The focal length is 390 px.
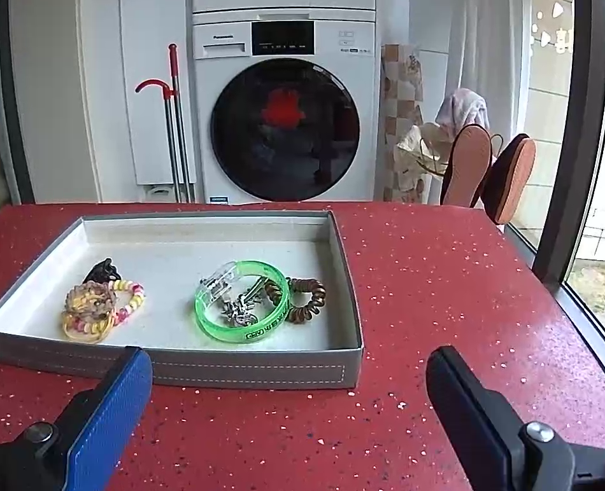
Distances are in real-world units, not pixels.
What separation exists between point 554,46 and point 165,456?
135.7cm

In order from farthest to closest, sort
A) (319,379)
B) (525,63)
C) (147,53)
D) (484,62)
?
(147,53), (484,62), (525,63), (319,379)

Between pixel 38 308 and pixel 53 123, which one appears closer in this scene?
pixel 38 308

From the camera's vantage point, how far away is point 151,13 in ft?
3.518

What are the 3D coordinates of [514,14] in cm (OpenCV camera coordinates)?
(59.2, -63.5, 82.4)

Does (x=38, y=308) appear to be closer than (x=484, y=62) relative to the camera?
Yes

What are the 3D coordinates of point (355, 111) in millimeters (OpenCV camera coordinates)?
(174, -438, 1225)

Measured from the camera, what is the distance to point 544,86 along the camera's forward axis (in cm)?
107.2

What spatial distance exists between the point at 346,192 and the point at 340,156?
0.454ft

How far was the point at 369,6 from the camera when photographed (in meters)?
1.065

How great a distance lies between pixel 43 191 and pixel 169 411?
3.754 ft

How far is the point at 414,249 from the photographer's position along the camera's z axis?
41.2 cm

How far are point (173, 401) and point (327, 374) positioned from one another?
0.101 m

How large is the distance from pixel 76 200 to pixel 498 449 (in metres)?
1.257

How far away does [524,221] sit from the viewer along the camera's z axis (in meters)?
1.364

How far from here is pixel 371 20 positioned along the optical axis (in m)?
1.088

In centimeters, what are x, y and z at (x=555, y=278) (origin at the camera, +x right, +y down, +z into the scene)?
(74.7, 9.5, 98.2)

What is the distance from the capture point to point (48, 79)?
0.879m

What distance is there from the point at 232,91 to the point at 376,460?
1.200 meters

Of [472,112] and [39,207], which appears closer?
[39,207]

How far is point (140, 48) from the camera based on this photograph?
112.8 centimetres

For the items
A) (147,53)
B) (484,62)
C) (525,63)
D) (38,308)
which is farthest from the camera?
(147,53)

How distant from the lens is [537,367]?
250 mm
